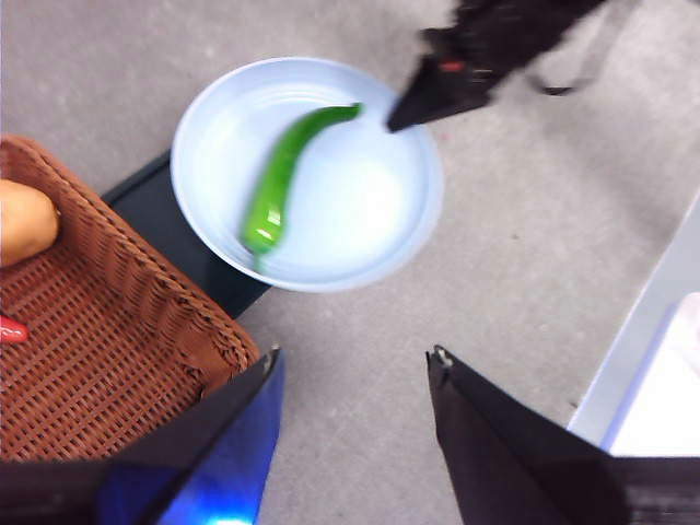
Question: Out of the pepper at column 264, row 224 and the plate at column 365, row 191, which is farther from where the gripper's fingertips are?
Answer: the plate

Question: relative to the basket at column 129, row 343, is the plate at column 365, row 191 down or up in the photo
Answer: up

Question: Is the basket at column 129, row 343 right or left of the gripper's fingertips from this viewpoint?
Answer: left

